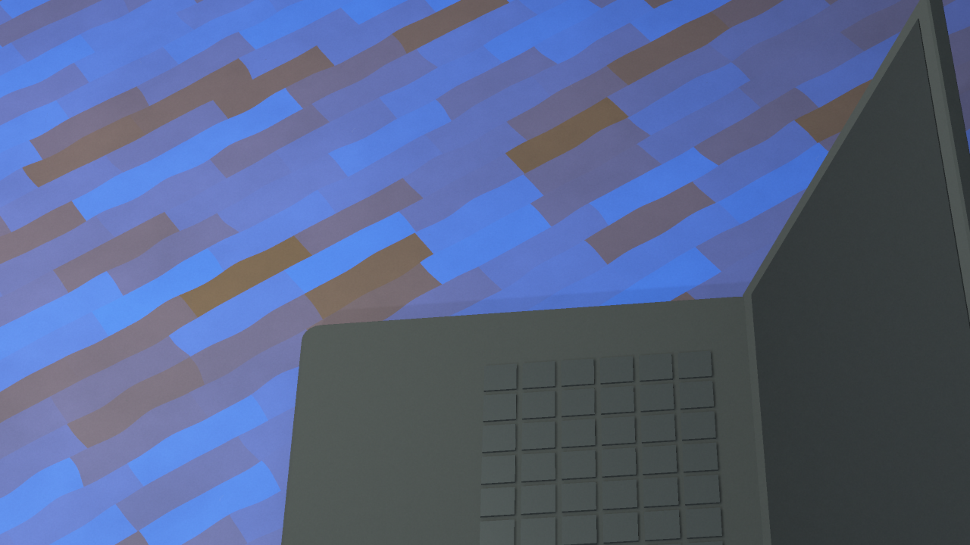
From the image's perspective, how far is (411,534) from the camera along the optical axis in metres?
1.050

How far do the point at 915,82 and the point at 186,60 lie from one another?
1.654ft

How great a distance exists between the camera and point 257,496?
1092 mm

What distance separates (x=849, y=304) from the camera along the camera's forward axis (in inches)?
38.71

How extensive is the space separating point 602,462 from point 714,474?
5.4cm

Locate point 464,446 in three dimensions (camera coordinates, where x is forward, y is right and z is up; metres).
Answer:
(1.082, -0.010, -0.083)

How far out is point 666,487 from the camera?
104.9 cm

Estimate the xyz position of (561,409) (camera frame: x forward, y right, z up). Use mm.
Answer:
(1089, 37, -66)

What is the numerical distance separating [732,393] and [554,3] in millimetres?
324

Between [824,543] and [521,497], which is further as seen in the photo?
[521,497]

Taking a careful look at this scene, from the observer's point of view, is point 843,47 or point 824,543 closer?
point 824,543

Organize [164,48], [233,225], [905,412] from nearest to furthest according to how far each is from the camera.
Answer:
1. [905,412]
2. [233,225]
3. [164,48]

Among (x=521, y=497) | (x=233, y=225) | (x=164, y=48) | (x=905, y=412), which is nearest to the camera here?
(x=905, y=412)

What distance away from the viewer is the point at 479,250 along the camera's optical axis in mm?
1186

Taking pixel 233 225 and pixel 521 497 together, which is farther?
pixel 233 225

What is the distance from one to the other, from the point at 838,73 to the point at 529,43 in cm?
17.7

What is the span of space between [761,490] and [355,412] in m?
0.204

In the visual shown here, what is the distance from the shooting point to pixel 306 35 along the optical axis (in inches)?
52.01

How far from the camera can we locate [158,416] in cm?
113.5

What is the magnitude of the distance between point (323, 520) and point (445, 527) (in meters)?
0.059

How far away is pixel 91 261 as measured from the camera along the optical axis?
1.216m

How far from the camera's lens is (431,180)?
4.022 feet

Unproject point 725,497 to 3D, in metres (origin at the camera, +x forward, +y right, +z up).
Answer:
(1.042, 0.111, -0.104)
